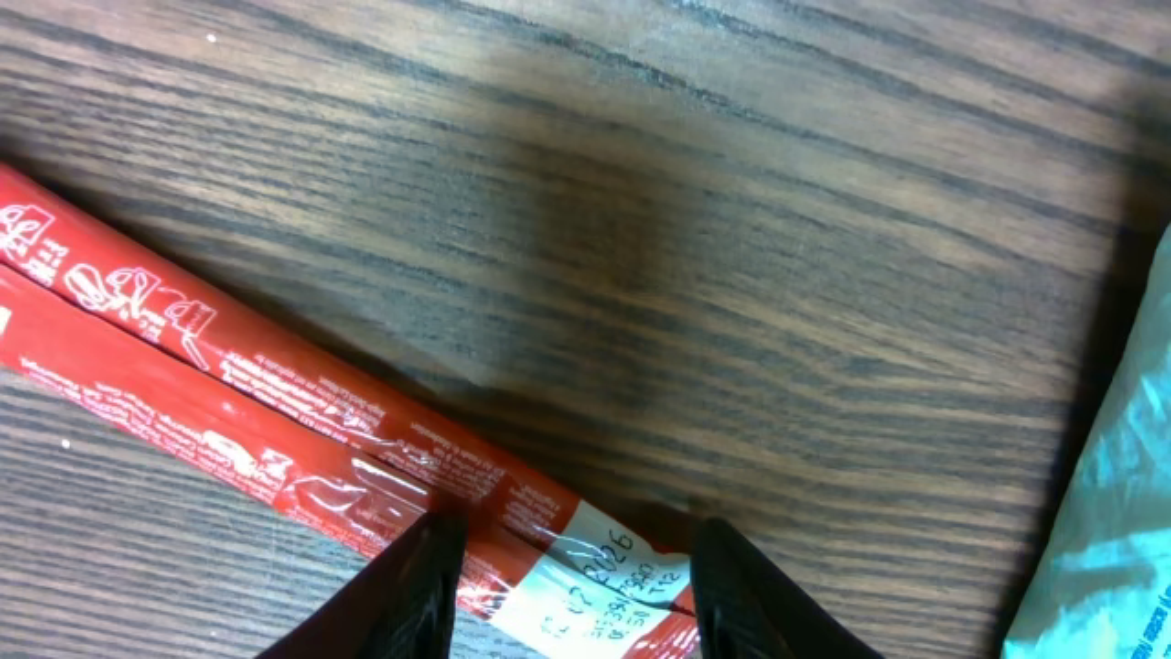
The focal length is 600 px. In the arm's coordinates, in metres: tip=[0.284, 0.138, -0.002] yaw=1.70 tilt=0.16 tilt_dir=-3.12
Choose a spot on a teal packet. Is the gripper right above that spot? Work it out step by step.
Teal packet: pixel (1095, 606)
Spot straight below the gripper: (579, 540)
Offset right in the picture ≈ 0.076 m
Offset up in the picture ≈ -0.004 m
Picture right, in the arm's axes = (cos(yaw), sin(yaw)) = (cos(1.70), sin(1.70)) = (-0.129, 0.992)
Picture up, in the arm's axes = (-sin(yaw), cos(yaw)) = (-0.992, -0.129)
Move = offset right * picture right + offset up * picture up = 0.076 * (-0.129, 0.992) + (-0.004) * (-0.992, -0.129) = (-0.006, 0.076) m
Goal = tip + move = (0.284, 0.138) + (-0.006, 0.076) = (0.278, 0.214) m
Length of the move = sqrt((-0.006)^2 + 0.076^2) = 0.076 m
Lined up (within 0.02 m)? 0.076 >= 0.02, so no
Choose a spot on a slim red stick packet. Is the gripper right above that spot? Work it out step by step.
Slim red stick packet: pixel (302, 473)
Spot straight below the gripper: (579, 540)
Offset right in the picture ≈ -0.044 m
Offset up in the picture ≈ 0.011 m
Picture right, in the arm's axes = (cos(yaw), sin(yaw)) = (cos(1.70), sin(1.70)) = (-0.129, 0.992)
Picture up, in the arm's axes = (-sin(yaw), cos(yaw)) = (-0.992, -0.129)
Move = offset right * picture right + offset up * picture up = -0.044 * (-0.129, 0.992) + 0.011 * (-0.992, -0.129) = (-0.005, -0.045) m
Goal = tip + move = (0.284, 0.138) + (-0.005, -0.045) = (0.279, 0.093) m
Length of the move = sqrt((-0.005)^2 + (-0.045)^2) = 0.045 m
Lined up (within 0.02 m)? 0.045 >= 0.02, so no
